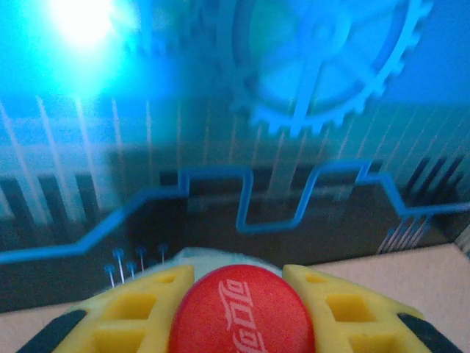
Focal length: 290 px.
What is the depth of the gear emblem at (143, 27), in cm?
29.0
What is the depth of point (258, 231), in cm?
53.8
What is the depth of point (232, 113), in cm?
37.6
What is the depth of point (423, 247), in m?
0.756
